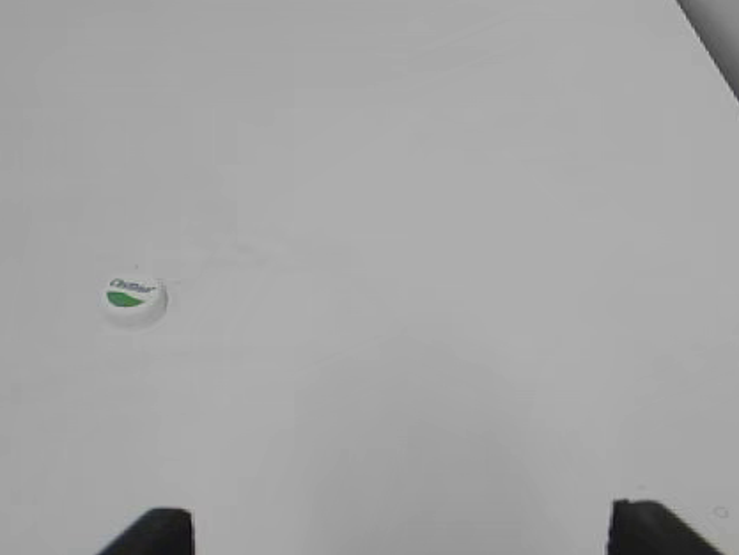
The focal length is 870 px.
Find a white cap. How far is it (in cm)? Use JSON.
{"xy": [133, 297], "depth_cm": 44.3}
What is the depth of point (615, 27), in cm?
60.6
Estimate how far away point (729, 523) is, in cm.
37.7
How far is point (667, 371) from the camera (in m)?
0.43
